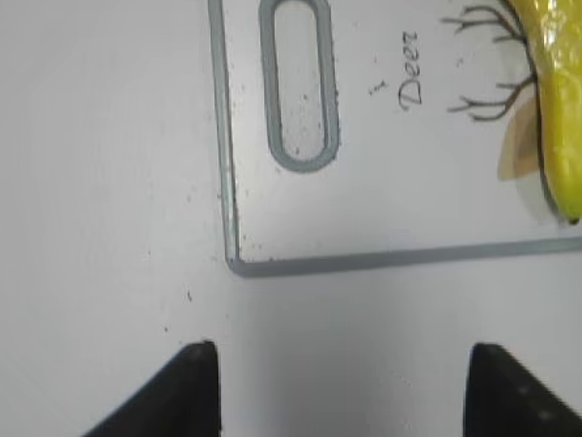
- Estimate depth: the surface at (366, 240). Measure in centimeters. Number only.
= 36.4
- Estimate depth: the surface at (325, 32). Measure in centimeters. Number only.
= 36.4
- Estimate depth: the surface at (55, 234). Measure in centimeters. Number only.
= 36.8
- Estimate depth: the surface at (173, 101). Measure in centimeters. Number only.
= 36.9
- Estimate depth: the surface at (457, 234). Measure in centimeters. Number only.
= 36.4
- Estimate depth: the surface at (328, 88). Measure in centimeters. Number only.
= 36.4
